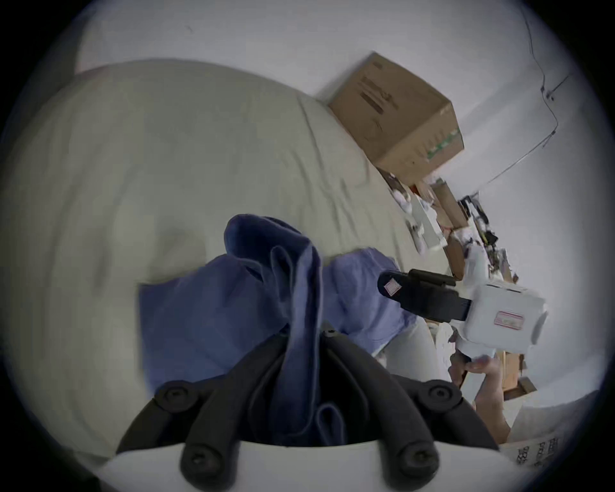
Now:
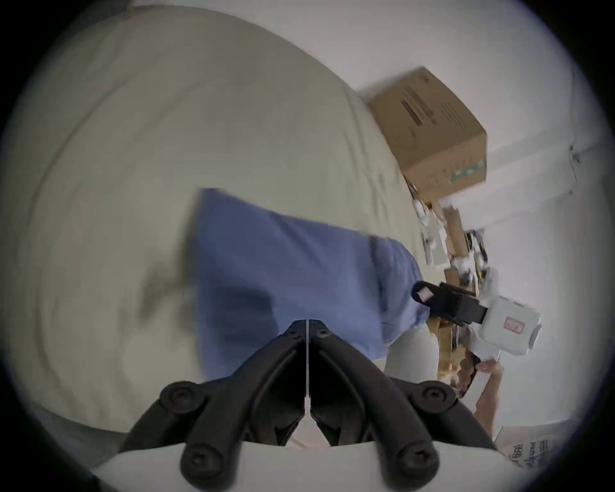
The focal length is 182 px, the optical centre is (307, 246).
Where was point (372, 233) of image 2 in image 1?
[333, 253]
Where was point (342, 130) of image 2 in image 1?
[291, 151]
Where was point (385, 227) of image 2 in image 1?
[351, 238]
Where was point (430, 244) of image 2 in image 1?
[417, 230]
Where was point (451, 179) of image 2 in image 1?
[428, 157]
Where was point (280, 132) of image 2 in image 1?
[218, 187]
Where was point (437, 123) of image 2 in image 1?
[398, 105]
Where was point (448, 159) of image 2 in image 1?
[418, 139]
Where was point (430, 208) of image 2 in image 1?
[415, 190]
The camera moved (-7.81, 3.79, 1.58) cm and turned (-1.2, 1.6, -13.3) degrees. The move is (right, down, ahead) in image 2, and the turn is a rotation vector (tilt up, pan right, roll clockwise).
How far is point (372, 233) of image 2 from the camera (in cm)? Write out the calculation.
Same point in image 1: (333, 253)
Lens distortion: small
Without the rotation = (333, 253) rotated by (1.2, -1.6, 13.3) degrees = (326, 254)
Shift in x = 326 - 372 = -46 px
Pixels from centre = 326 - 307 = 19 px
Depth = (focal length * move right - pixels from centre * move ahead) / shift = (182 * (-7.81) - 19 * 1.58) / (-46) = (-1421.42 - 30.02) / (-46) = -1451.44 / (-46) = 31.6 cm
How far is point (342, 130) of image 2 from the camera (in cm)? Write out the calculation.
Same point in image 1: (291, 151)
Lens distortion: too large to triangulate
Estimated depth: about 37.4 cm
